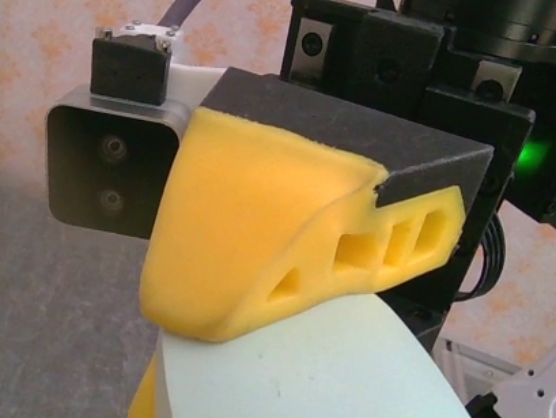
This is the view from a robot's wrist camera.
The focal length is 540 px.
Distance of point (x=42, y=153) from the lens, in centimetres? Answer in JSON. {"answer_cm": 80.5}
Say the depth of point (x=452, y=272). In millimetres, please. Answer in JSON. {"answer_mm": 134}
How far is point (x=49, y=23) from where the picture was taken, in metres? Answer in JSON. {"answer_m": 0.726}
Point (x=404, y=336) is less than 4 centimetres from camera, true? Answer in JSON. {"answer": false}
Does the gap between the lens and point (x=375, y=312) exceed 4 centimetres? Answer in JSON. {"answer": true}
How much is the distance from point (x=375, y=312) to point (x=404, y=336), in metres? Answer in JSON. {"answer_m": 0.006}
